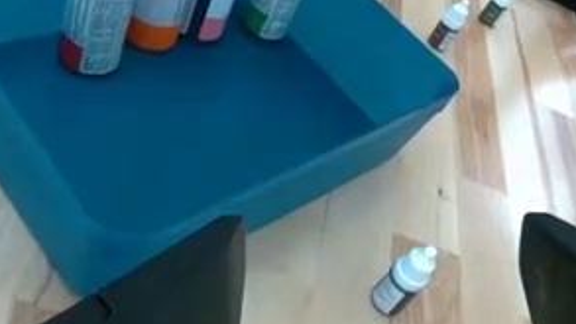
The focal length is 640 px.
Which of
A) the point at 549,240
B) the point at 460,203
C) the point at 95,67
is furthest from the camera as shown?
the point at 460,203

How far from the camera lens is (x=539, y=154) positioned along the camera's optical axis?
0.50m

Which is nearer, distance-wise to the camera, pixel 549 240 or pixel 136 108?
pixel 549 240

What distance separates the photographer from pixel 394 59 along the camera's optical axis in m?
0.42

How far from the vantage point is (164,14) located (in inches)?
15.11

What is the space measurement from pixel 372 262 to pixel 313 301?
0.163 ft

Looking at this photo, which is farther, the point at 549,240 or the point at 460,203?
the point at 460,203

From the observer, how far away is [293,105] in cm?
42.7

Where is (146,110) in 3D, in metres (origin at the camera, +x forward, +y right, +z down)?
(0.373, -0.081, -0.030)

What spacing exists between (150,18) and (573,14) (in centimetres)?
56.8

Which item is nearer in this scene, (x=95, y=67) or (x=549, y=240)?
(x=549, y=240)

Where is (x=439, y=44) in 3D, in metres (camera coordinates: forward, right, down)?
(0.545, 0.133, -0.103)

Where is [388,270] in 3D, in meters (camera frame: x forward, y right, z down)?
(0.363, 0.058, 0.061)

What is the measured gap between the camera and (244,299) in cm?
31.7

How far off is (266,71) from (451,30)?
0.623 ft

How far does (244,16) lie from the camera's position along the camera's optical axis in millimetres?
454

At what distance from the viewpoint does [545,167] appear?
493 mm

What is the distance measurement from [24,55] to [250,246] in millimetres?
168

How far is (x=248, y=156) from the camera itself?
381mm

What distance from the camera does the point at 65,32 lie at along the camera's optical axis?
0.35 metres

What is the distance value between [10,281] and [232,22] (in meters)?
0.25

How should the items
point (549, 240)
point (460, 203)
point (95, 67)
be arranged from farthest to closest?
point (460, 203)
point (95, 67)
point (549, 240)

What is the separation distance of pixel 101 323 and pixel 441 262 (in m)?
0.34
